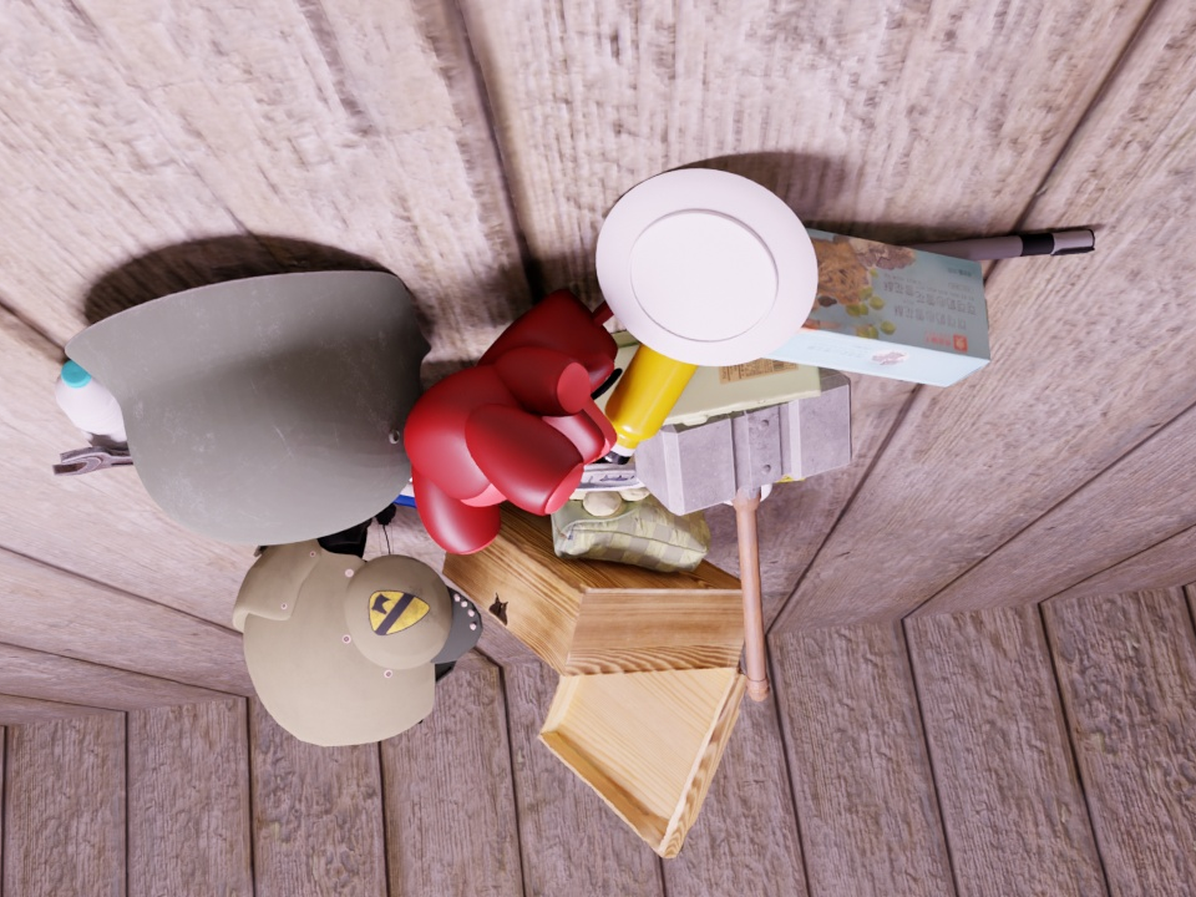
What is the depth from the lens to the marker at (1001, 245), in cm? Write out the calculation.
Edge pixels: (916, 249), (1094, 231)
Real span across the view: about 12.4 cm
Apparent span = sqrt((1094 - 916)^2 + (249 - 231)^2) = 179 px
Focal length: about 1140 px
Depth = focal length * real span / apparent span = 1140 * 12.4 / 179 = 79.0 cm
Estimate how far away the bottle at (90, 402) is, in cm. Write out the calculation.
Edge pixels: (58, 378), (126, 438)
Real span across the view: about 6.8 cm
Apparent span = sqrt((126 - 58)^2 + (438 - 378)^2) = 91 px
Depth = focal length * real span / apparent span = 1140 * 6.8 / 91 = 85.2 cm
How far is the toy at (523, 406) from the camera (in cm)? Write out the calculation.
Edge pixels: (416, 507), (617, 349)
Real span across the view: about 17.4 cm
Apparent span = sqrt((617 - 416)^2 + (507 - 349)^2) = 256 px
Depth = focal length * real span / apparent span = 1140 * 17.4 / 256 = 77.5 cm
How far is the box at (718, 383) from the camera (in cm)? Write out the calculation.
Edge pixels: (615, 359), (819, 395)
Real span across the view: about 15.9 cm
Apparent span = sqrt((819 - 615)^2 + (395 - 359)^2) = 207 px
Depth = focal length * real span / apparent span = 1140 * 15.9 / 207 = 87.6 cm
